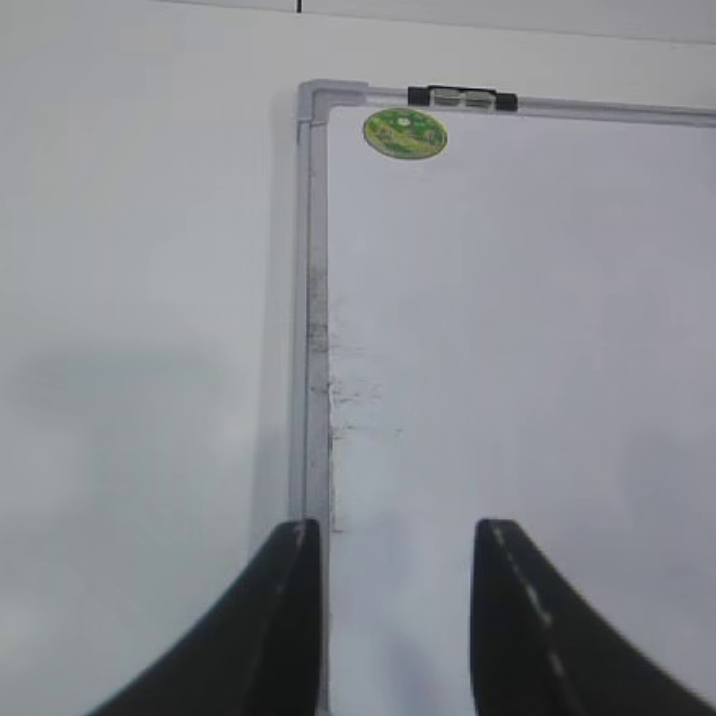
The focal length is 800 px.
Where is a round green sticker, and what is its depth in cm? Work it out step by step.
Position in the image: (398, 131)
Edge pixels: (364, 133), (446, 133)
Size in the image = 446 - 364 = 82 px
Physical size ≈ 5.1 cm
Distance = focal length · physical size / size in the image = 800 · 5.1 / 82 = 49.8 cm
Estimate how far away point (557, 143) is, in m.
0.504
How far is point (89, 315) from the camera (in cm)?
37.7
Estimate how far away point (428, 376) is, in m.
0.375
